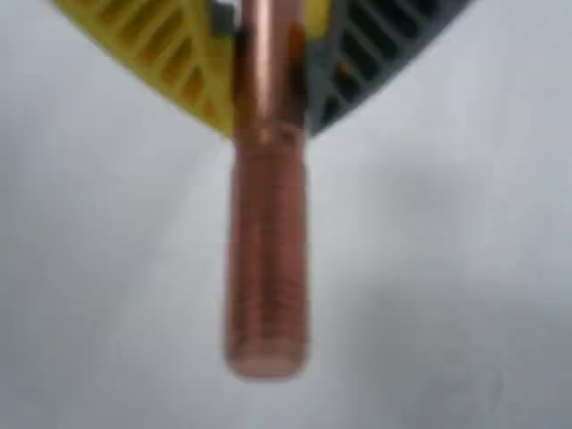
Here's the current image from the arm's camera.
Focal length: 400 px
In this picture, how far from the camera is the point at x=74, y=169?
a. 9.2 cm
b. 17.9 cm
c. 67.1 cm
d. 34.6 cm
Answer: b
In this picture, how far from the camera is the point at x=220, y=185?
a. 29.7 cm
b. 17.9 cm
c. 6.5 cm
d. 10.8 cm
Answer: b
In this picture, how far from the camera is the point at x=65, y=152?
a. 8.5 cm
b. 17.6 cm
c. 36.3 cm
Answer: b
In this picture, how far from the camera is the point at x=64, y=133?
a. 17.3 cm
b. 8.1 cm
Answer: a
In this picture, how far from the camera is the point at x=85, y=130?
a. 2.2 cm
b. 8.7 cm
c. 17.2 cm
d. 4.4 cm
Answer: c
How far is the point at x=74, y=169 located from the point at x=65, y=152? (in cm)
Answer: 0.8 cm
